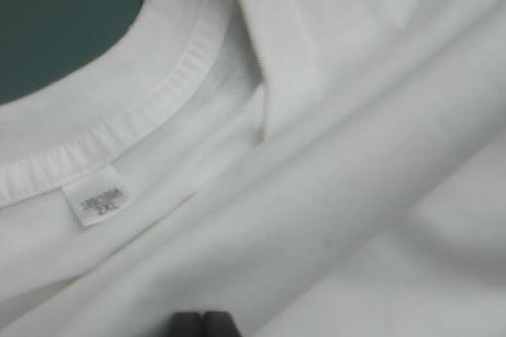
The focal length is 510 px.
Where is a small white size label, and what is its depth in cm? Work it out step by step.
Position in the image: (98, 194)
Edge pixels: (72, 209), (123, 183)
Apparent size = √((123 - 72)² + (209 - 183)²) = 57 px
Actual size ≈ 1.5 cm
Distance from the camera = focal length × actual size / apparent size = 510 × 1.5 / 57 = 13.4 cm
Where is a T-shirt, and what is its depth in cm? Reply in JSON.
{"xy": [304, 165], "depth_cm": 14.5}
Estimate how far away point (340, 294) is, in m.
0.155
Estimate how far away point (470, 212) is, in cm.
16.5
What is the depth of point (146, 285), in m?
0.125
